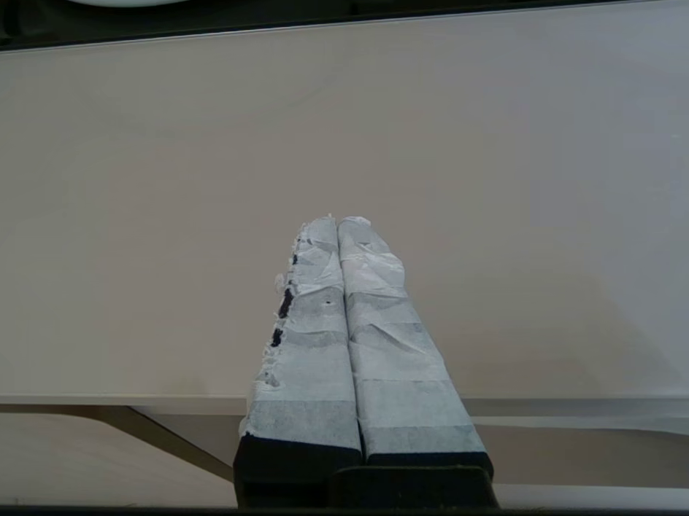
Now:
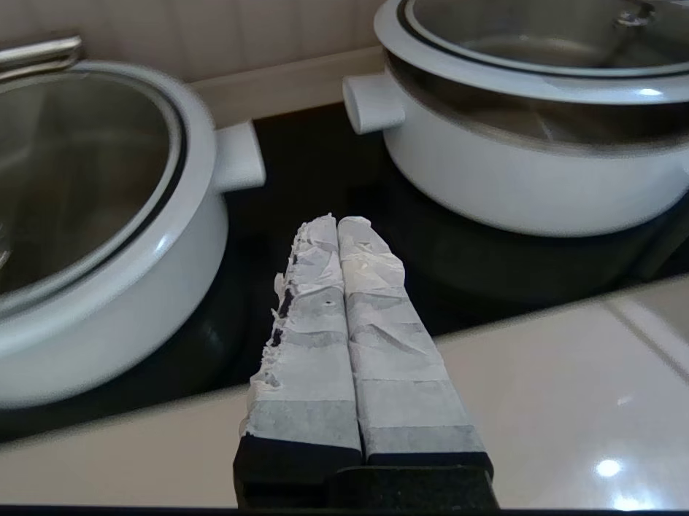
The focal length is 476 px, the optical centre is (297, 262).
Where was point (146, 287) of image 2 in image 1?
out of view
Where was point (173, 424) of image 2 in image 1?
[257, 45]
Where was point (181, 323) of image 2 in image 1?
out of view
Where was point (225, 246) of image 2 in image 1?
out of view
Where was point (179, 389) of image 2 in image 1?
[269, 21]
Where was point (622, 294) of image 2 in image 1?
out of view
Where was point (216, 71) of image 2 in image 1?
out of view
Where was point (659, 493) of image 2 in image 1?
out of view
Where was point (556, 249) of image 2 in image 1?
out of view
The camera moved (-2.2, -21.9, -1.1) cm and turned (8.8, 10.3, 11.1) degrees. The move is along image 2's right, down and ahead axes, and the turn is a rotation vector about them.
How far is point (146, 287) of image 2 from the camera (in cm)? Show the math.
In image 1: out of view, so can't triangulate
Depth by eye ≈ 35.9 cm
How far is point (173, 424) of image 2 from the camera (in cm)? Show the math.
In image 1: (257, 45)
Lens distortion: small
Corrected for the turn = (257, 45) rotated by (-8.8, -10.3, -11.1) degrees = (140, 141)
Parallax in y = 141 - 424 = -283 px
Pixels from centre = 141 - 262 = -121 px
Depth = (focal length × move down - pixels from centre × move ahead) / parallax = (476 × (-21.9) - (-121) × (-1.1)) / (-283) = (-10424.4 - 133.1) / (-283) = -10557.5 / (-283) = 37.3 cm
